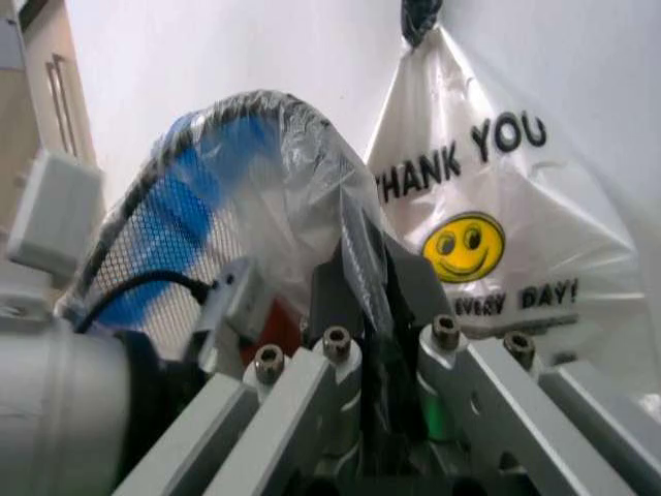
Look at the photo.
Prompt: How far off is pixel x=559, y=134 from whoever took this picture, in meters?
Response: Approx. 0.371 meters.

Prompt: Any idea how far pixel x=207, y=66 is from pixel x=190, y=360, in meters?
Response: Approx. 0.535 meters.

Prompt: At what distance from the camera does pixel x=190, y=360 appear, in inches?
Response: Approx. 7.4 inches.

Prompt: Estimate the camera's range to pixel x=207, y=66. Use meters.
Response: Approx. 0.610 meters.

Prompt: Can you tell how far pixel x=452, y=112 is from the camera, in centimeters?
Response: Approx. 40.9 centimeters.

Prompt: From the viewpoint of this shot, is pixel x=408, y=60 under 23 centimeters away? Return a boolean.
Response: False

